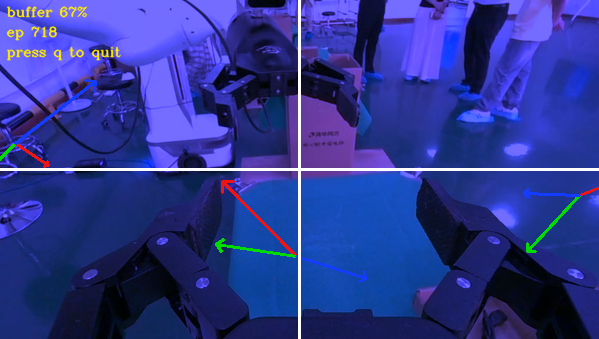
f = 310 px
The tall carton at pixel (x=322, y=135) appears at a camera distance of 1.6 m.
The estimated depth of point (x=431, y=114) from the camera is 2.9 m.
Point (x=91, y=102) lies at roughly 3.3 m from the camera.
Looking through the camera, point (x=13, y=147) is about 2.3 m away.
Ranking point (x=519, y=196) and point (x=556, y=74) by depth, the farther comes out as point (x=556, y=74).
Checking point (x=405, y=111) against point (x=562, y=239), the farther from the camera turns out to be point (x=405, y=111).
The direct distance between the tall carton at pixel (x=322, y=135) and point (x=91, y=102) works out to 3.0 m.
